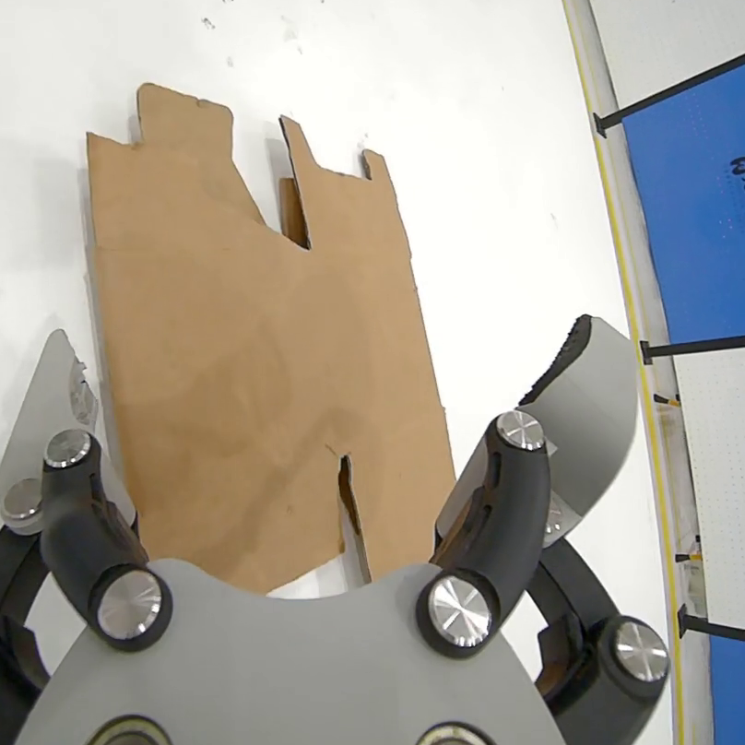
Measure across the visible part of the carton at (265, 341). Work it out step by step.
Physical span ≈ 18.5 cm
Endpoints: (226, 107), (305, 573)
Apparent span = √((305 − 226)² + (573 − 107)²) = 473 px
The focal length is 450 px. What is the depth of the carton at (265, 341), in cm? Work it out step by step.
Depth = focal length × physical span ÷ apparent span = 450 × 18.5 ÷ 473 = 17.6 cm
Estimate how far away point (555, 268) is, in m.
0.357
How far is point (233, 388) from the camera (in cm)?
16.2
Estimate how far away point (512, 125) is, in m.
0.358
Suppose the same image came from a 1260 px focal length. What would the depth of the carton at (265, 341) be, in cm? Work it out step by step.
Depth = focal length × physical span ÷ apparent span = 1260 × 18.5 ÷ 473 = 49.3 cm
